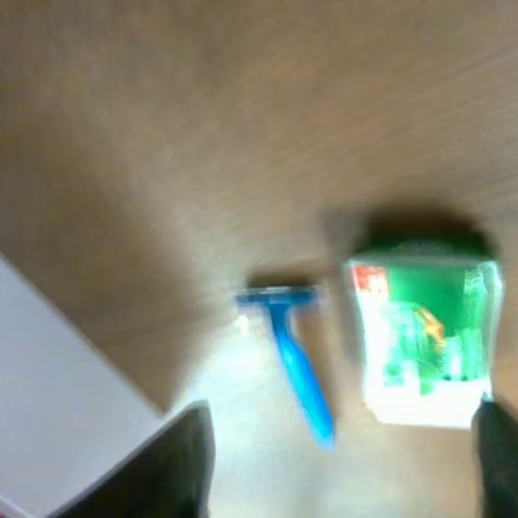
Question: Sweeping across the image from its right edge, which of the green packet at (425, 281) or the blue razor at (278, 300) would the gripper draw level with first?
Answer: The green packet

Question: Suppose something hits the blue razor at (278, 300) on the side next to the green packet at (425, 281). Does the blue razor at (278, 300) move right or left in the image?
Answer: Left

